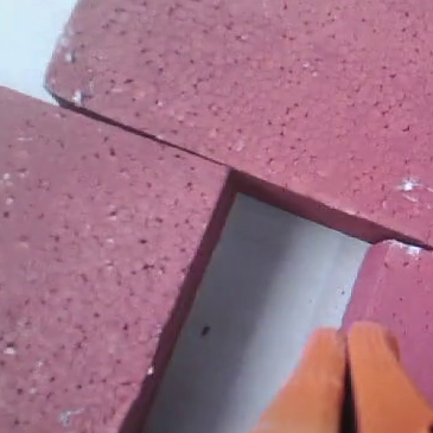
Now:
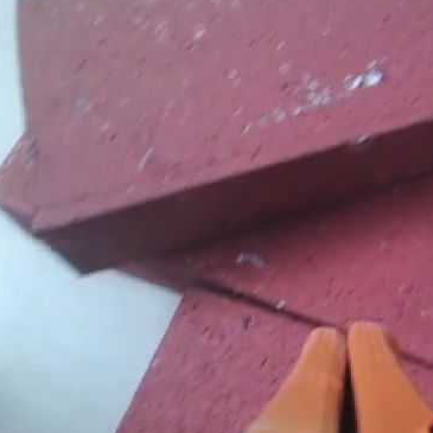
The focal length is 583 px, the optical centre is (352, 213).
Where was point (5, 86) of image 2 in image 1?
out of view
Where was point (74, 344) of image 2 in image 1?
out of view
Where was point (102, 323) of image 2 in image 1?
out of view
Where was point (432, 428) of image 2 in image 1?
on the gripper
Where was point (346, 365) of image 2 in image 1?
on the gripper
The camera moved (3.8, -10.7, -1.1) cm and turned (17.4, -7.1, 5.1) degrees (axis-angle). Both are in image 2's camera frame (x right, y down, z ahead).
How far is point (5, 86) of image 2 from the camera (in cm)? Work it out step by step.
Match in image 1: out of view, so can't triangulate
Estimated depth: about 36.8 cm
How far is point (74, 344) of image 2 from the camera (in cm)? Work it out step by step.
Match in image 1: out of view, so can't triangulate
Estimated depth: about 28.7 cm
